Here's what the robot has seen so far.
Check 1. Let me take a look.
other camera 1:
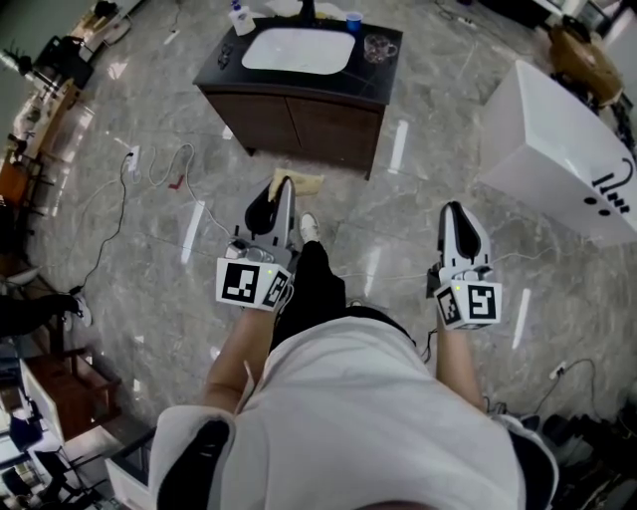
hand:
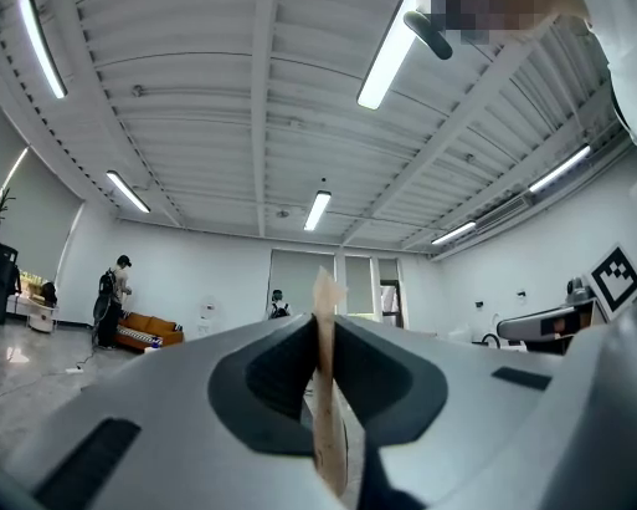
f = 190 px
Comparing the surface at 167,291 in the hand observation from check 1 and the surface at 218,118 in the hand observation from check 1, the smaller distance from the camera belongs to the surface at 218,118 in the hand observation from check 1.
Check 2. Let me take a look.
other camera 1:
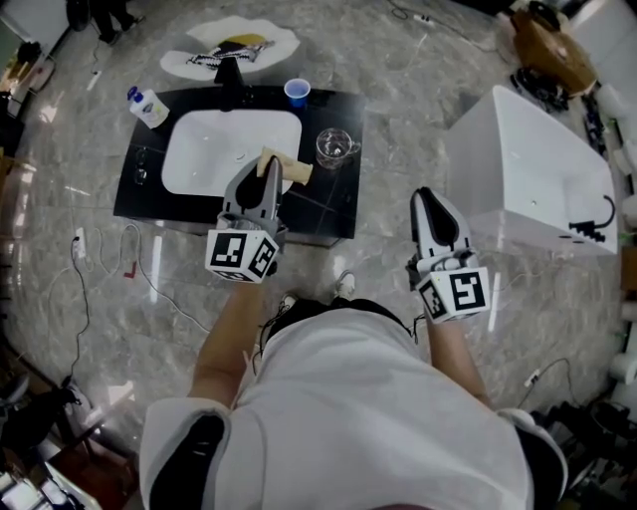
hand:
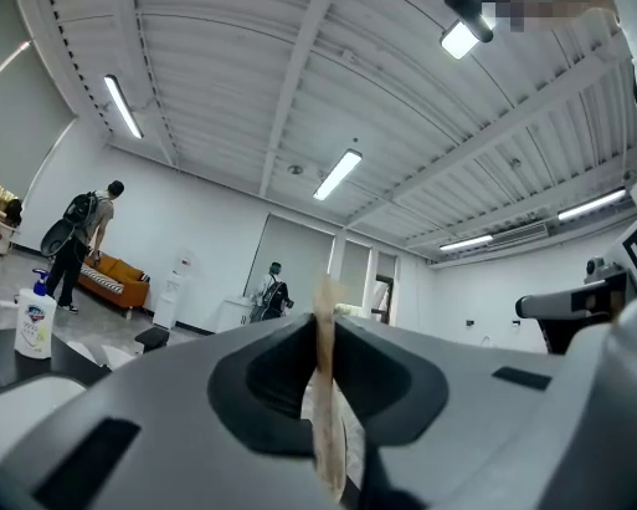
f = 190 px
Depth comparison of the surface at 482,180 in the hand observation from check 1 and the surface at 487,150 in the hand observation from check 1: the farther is the surface at 482,180 in the hand observation from check 1.
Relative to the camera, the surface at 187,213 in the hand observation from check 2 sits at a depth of 3.01 m.
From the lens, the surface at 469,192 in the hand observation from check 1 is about 2.63 m away.
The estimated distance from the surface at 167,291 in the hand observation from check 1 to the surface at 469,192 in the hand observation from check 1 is 6.09 m.
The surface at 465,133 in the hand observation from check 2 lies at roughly 1.41 m from the camera.
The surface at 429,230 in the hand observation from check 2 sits 3.73 m from the camera.
